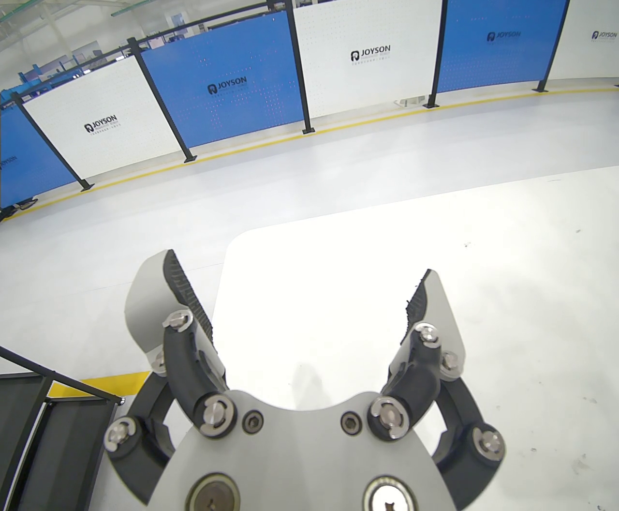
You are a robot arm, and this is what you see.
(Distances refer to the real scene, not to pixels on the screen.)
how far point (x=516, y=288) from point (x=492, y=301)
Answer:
0.041 m
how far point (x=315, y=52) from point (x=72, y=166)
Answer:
2.852 m
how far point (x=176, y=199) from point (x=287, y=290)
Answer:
2.110 m
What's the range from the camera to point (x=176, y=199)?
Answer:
2.040 m
